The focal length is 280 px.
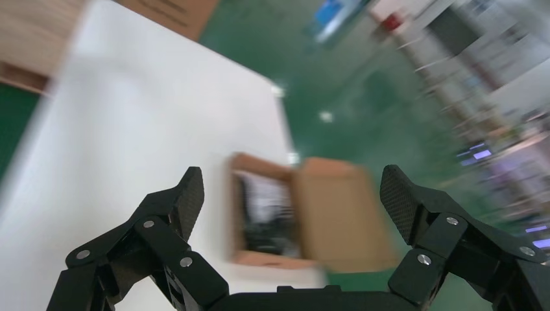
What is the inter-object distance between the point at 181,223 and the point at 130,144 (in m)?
0.51

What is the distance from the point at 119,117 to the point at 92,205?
200mm

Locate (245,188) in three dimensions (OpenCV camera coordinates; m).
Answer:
(-0.073, 0.069, 0.662)

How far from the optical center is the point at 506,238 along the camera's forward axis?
9.2 cm

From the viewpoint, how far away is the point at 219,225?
57.4 centimetres

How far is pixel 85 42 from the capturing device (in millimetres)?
631

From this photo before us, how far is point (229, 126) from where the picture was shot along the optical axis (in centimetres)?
75.3

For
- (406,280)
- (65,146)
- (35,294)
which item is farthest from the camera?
(65,146)

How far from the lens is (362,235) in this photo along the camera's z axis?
69.1cm

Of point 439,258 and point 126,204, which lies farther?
point 126,204

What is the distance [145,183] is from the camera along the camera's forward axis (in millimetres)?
531

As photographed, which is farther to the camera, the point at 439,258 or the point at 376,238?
the point at 376,238

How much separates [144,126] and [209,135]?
0.487ft

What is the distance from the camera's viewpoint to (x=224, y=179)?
64.6cm

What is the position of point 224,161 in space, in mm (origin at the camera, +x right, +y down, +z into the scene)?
(-126, 5, 676)

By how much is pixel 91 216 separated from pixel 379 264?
0.60 m

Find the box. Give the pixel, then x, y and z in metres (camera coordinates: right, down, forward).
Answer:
(305, 214), at (0.065, 0.129, 0.654)

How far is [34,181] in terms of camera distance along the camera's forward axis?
430 mm
